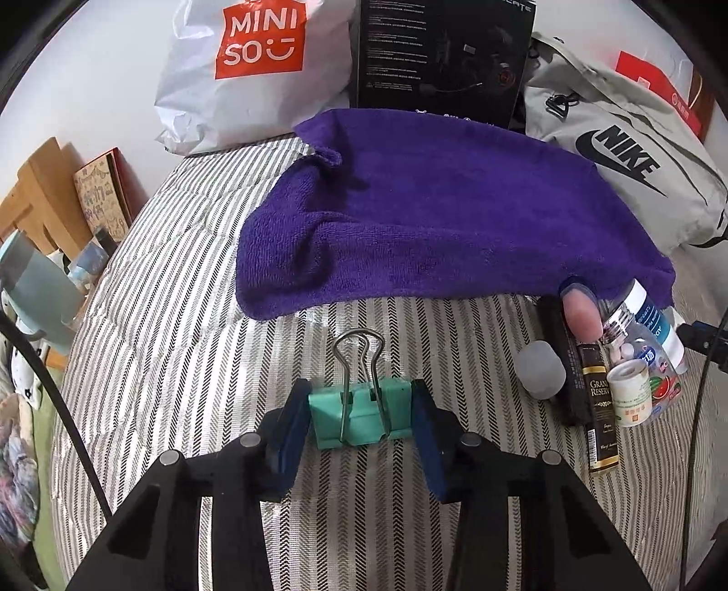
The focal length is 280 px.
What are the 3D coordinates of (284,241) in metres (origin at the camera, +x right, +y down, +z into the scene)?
(-0.034, -0.033, 0.118)

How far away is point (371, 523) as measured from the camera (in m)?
0.092

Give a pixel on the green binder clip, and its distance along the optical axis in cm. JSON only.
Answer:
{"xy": [360, 416], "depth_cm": 10.5}

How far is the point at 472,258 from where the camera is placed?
0.431 ft

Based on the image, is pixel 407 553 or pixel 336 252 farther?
pixel 336 252

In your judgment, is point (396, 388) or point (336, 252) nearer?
point (396, 388)

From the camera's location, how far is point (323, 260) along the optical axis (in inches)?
5.21

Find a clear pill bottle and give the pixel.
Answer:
[646, 364]

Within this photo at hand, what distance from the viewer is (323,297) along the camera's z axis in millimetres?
148

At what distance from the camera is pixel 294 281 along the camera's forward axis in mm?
131

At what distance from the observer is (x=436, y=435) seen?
2.99 inches

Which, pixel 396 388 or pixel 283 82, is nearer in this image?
pixel 396 388

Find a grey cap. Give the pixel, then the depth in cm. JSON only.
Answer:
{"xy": [540, 371], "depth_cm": 11.2}

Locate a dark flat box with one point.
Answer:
(599, 409)

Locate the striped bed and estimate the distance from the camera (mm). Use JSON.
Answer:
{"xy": [182, 318], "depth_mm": 143}

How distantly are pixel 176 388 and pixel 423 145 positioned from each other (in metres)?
0.293

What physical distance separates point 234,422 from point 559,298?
194mm

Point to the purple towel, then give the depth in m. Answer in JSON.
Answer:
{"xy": [432, 218], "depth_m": 0.180}

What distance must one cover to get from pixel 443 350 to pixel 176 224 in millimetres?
226

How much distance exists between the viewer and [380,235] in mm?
127

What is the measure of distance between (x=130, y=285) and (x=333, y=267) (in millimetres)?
160

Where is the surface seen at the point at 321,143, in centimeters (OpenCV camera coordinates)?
(-2.9, -12.9, 18.0)

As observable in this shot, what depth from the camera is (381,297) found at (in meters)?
0.152
